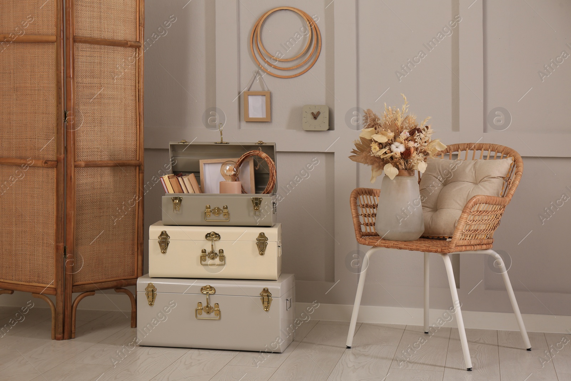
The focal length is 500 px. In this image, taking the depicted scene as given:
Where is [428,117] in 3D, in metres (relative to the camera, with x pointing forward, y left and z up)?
(2.28, -0.65, 0.33)

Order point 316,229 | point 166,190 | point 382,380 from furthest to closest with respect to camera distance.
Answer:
point 316,229 > point 166,190 > point 382,380

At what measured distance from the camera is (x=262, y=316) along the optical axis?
2.15 m

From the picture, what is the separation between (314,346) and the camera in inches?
89.0

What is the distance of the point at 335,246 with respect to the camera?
268 centimetres

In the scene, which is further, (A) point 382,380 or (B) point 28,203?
(B) point 28,203

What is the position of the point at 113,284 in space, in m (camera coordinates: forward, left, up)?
(2.48, 0.85, -0.46)

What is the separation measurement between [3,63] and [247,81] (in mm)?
1186

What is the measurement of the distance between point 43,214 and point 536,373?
2225mm

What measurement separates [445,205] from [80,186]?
1.69m

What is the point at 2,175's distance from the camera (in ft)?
7.91

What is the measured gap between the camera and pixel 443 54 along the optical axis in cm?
254

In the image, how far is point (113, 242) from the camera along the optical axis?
248cm

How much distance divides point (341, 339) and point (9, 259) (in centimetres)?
164

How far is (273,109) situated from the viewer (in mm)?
2734

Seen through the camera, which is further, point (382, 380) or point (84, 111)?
point (84, 111)

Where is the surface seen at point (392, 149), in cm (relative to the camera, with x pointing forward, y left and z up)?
(202, -43, 16)

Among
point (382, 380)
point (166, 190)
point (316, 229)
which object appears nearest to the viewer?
point (382, 380)

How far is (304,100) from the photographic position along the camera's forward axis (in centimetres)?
270

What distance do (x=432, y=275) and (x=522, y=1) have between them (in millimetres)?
1427

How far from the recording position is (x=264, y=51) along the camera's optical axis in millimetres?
2719

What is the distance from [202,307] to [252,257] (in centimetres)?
30
